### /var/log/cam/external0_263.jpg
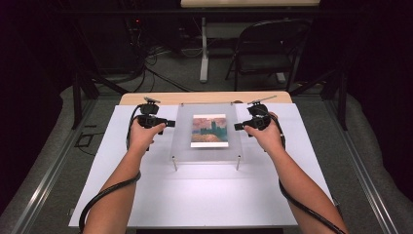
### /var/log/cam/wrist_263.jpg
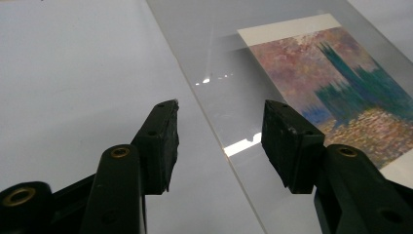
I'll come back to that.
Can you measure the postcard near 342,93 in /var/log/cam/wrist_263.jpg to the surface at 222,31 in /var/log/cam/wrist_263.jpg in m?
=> 0.132 meters or so.
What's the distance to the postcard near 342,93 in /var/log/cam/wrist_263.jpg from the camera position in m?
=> 0.188 meters.
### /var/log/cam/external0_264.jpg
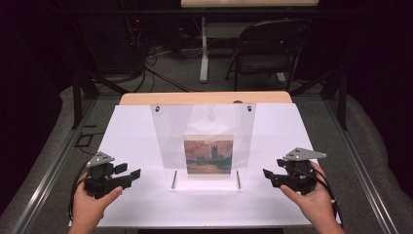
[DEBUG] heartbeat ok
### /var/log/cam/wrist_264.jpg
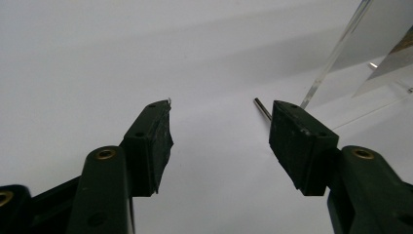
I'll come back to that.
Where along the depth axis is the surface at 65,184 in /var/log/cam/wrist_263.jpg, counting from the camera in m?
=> It's about 0.146 meters away.
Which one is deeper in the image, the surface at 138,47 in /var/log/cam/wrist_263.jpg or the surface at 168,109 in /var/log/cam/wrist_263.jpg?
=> The surface at 138,47 in /var/log/cam/wrist_263.jpg sits farther back.
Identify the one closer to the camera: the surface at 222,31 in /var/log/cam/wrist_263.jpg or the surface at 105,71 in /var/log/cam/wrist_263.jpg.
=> The surface at 105,71 in /var/log/cam/wrist_263.jpg is the nearer one.
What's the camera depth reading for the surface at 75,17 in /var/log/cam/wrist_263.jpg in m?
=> The camera is 0.187 meters from the surface at 75,17 in /var/log/cam/wrist_263.jpg.
